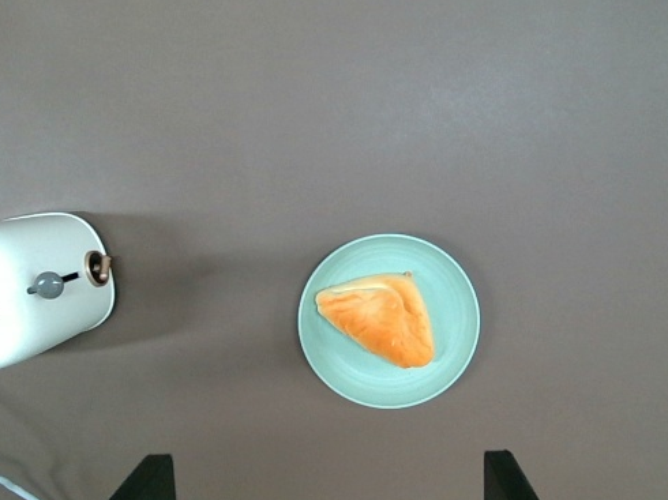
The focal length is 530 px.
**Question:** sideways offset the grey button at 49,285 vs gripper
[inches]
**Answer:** 10.5 in to the left

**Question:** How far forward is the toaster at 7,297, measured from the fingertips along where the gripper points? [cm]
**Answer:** around 28.5 cm

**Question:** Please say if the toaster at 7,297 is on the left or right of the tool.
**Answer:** left

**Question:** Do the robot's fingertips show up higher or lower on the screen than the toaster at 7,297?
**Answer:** lower

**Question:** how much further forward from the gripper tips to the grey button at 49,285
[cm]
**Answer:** around 29.8 cm

